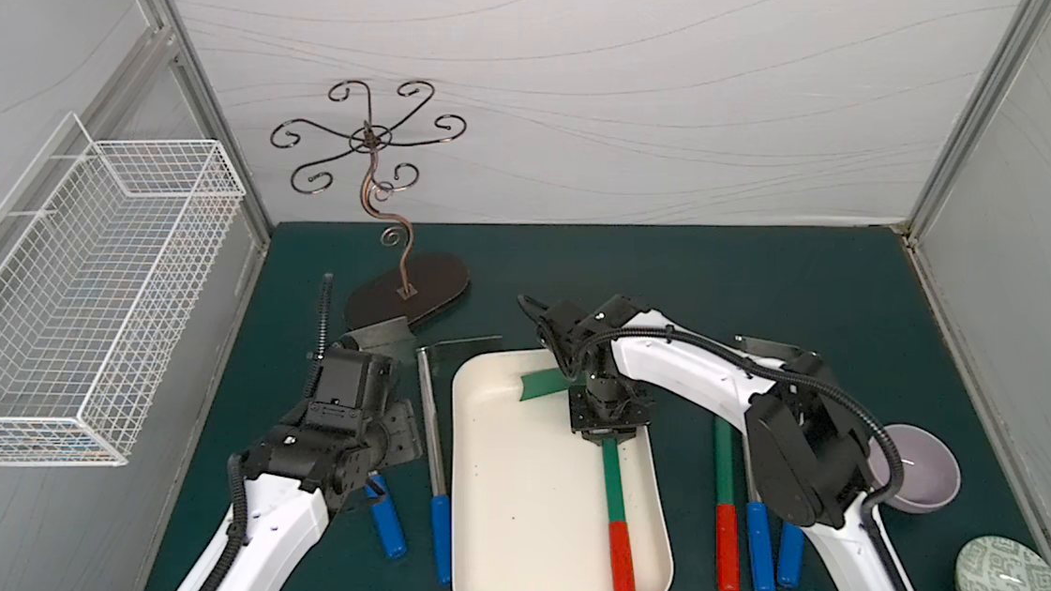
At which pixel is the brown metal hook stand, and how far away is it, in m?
(411, 291), 1.121 m
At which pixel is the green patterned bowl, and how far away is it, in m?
(1010, 586), 0.836 m
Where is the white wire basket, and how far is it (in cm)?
(52, 340), 69.6 cm
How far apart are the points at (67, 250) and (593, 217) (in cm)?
78.4
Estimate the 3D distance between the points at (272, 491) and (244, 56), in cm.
71.9
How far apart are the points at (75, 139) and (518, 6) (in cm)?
56.4
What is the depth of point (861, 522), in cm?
61.4
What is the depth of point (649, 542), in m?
0.88
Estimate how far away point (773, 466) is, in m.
0.58
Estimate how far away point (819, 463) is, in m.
0.59
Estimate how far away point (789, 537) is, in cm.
86.6
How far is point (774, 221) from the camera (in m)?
1.25
